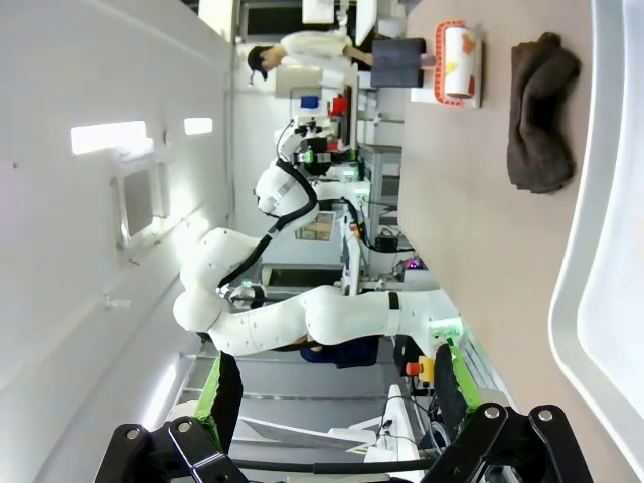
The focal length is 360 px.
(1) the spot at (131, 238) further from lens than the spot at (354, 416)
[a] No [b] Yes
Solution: [a] No
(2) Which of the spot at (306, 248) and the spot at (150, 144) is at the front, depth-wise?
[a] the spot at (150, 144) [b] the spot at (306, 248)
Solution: [a] the spot at (150, 144)
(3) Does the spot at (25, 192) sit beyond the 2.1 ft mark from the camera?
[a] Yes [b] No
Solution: [a] Yes
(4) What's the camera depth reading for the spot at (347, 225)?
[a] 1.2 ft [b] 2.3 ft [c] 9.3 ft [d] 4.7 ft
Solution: [c] 9.3 ft
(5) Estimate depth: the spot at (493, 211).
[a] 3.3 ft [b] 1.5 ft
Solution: [b] 1.5 ft
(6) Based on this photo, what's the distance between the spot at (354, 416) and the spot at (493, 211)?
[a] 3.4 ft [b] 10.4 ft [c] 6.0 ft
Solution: [b] 10.4 ft
